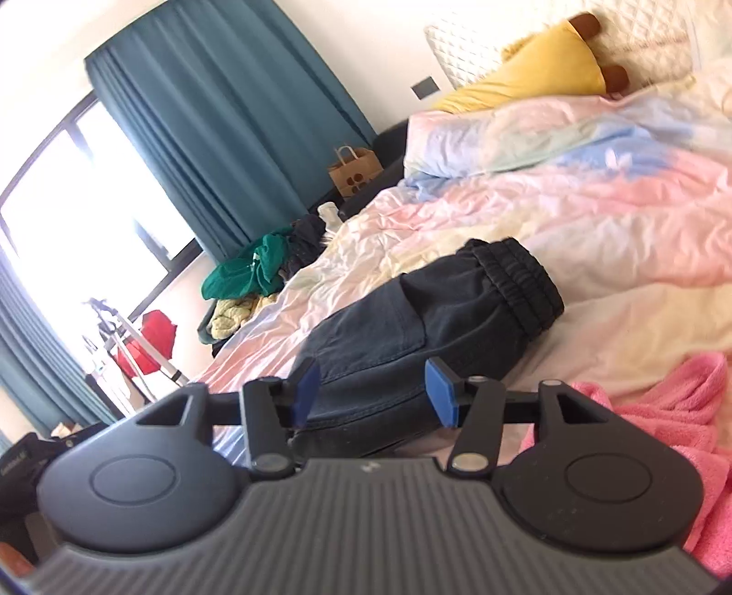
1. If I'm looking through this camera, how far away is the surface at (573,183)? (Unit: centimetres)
about 49 cm
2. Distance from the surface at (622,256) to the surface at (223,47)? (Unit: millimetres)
about 2371 mm
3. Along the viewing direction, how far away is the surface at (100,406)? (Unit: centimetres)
about 164 cm
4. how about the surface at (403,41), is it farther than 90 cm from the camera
yes
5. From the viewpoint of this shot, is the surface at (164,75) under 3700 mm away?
yes
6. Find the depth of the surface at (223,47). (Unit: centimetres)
about 165 cm
